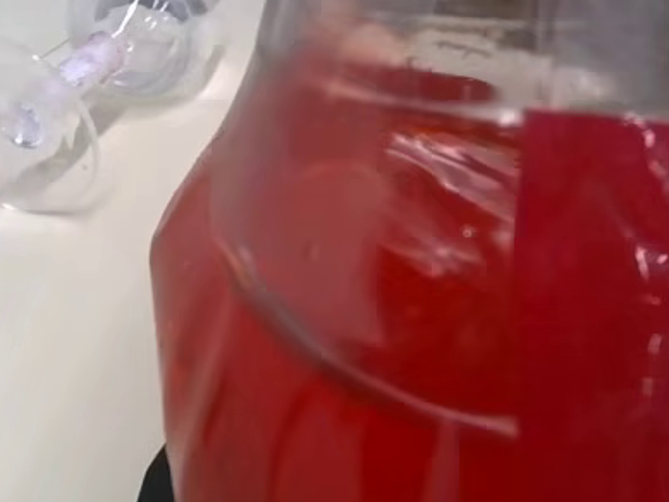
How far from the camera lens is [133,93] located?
1.018 feet

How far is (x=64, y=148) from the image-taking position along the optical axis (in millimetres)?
243

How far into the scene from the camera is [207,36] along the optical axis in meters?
0.321

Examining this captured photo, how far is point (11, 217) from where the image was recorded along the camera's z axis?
251mm

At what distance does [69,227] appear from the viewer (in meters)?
0.248

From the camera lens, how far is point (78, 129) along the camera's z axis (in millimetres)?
240

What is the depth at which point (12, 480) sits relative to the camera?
163mm

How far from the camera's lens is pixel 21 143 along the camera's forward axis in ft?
0.788

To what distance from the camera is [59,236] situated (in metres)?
0.244
